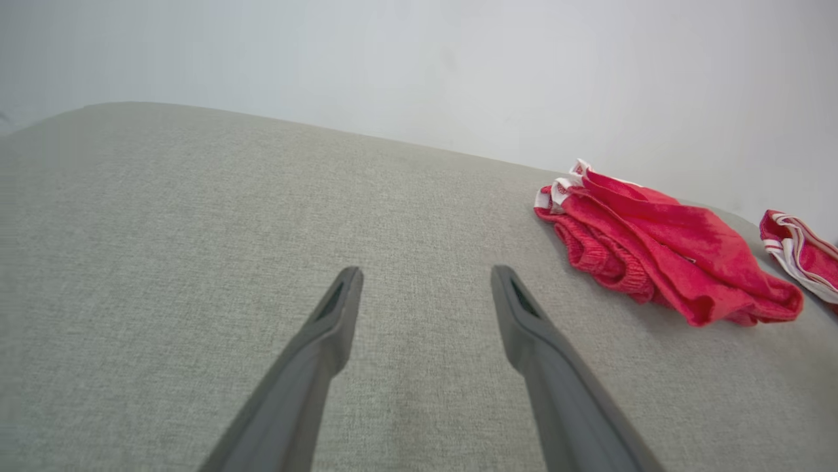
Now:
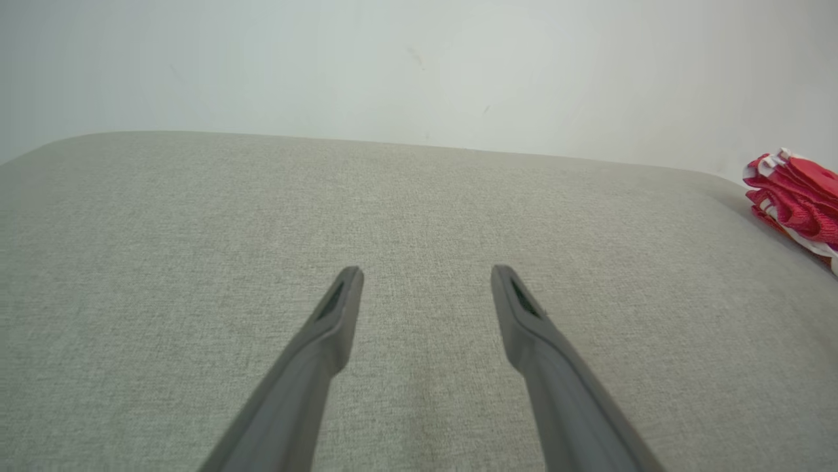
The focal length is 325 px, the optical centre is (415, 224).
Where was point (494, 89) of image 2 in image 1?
[521, 102]
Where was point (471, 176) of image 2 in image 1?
[495, 186]
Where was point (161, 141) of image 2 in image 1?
[196, 117]
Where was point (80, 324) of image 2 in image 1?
[113, 284]
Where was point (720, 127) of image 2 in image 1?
[741, 166]
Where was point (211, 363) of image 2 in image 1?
[237, 336]
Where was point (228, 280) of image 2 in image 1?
[257, 258]
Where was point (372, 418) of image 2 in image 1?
[388, 408]
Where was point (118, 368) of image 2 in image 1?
[148, 331]
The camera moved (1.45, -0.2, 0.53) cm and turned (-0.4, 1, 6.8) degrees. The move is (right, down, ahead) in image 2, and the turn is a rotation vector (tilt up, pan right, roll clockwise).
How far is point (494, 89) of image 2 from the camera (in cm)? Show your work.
In image 1: (521, 102)
Lens distortion: small
With the camera's turn undone = (521, 102) rotated by (0.4, -1, -6.8) degrees = (500, 89)
Parallax in x = 500 − 494 = 6 px, too small to triangulate
Estimated depth ≈ 66.3 cm
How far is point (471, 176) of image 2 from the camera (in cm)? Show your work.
In image 1: (495, 186)
Lens distortion: small
With the camera's turn undone = (495, 186) rotated by (0.4, -1, -6.8) degrees = (484, 175)
Parallax in x = 484 − 471 = 13 px
Pixels from centre = 484 − 415 = 69 px
Depth = (focal length × move right − pixels from centre × move ahead) / parallax = (325 × 1.45 − 69 × 0.53) / 13 = (471.25 − 36.57) / 13 = 434.68 / 13 = 33.4 cm
